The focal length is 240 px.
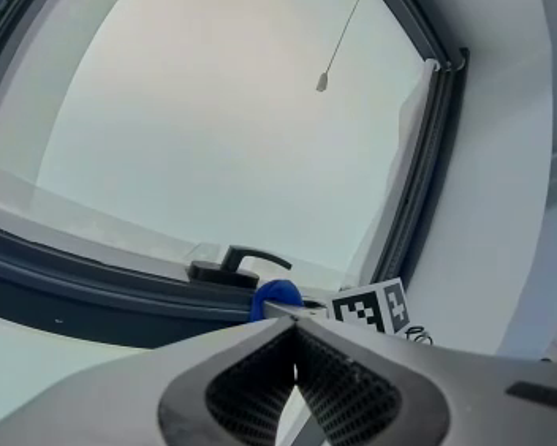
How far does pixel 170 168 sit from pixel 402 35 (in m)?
0.659

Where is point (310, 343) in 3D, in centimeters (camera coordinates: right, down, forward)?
(1.3, 5.1, 9.5)

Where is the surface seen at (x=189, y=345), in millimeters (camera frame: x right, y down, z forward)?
(-36, 49, 89)

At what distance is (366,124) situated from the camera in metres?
0.482

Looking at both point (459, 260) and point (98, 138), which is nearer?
point (98, 138)

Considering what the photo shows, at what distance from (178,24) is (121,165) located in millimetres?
211

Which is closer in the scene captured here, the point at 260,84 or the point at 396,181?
the point at 260,84

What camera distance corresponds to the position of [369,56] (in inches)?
17.23

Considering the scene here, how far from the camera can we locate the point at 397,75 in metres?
0.499

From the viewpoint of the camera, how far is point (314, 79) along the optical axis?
0.387 metres

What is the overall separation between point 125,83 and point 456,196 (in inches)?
27.69

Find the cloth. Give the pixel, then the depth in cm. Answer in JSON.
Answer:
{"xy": [277, 298], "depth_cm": 35.2}

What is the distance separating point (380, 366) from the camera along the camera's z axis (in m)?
0.068

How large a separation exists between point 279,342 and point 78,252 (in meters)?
0.283

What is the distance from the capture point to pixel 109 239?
0.297 m

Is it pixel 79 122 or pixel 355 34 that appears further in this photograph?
pixel 355 34

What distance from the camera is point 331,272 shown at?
543 millimetres

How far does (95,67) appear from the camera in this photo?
22.4 cm
